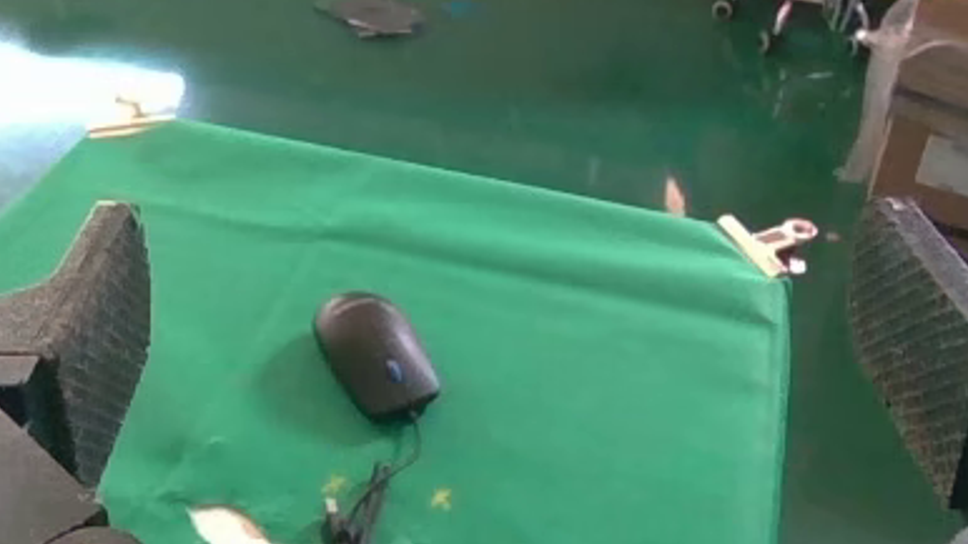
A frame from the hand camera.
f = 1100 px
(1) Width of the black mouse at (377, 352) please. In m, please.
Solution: 0.06 m
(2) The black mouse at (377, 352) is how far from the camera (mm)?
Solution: 675 mm
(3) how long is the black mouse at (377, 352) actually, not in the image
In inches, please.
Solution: 4 in
